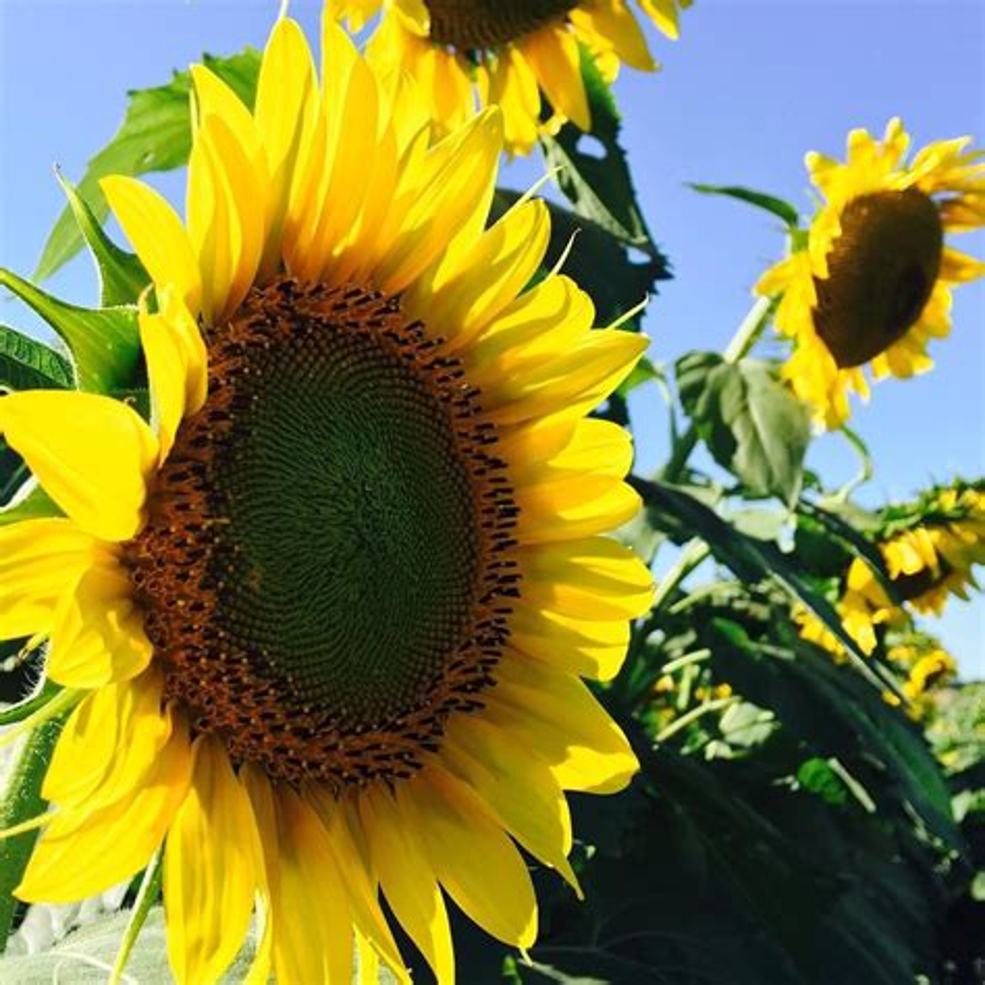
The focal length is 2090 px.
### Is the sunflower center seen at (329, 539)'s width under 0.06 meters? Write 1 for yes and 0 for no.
0

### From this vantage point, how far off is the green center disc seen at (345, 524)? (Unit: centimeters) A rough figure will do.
62

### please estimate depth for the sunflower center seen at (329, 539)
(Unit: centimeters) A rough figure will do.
61

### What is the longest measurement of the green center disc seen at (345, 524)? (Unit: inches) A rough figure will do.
5

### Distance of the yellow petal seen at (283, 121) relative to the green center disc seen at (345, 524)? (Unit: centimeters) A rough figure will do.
12

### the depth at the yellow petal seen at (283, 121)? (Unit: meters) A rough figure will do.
0.60

